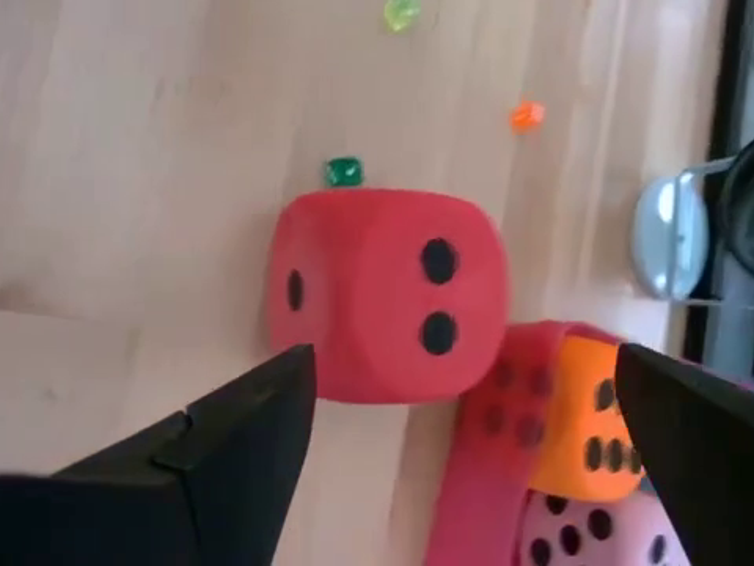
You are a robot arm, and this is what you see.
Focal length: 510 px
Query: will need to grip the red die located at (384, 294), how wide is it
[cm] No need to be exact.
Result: About 8cm across.
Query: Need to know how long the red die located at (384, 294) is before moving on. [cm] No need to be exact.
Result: close to 11cm
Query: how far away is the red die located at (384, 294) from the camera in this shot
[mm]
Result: 178mm, roughly.
